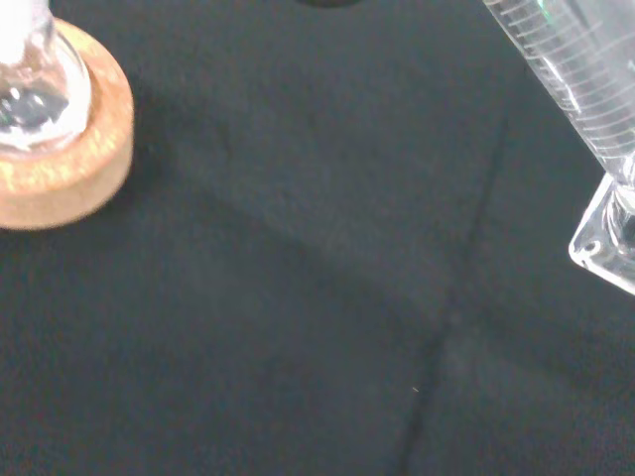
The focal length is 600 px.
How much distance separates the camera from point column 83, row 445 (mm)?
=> 209 mm.
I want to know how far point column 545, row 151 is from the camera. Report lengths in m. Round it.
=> 0.34 m.
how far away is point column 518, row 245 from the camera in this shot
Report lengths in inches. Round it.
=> 12 in.
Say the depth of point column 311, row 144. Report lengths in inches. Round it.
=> 12 in.
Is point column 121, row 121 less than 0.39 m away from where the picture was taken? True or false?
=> True.
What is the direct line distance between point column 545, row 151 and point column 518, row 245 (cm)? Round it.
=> 7 cm.
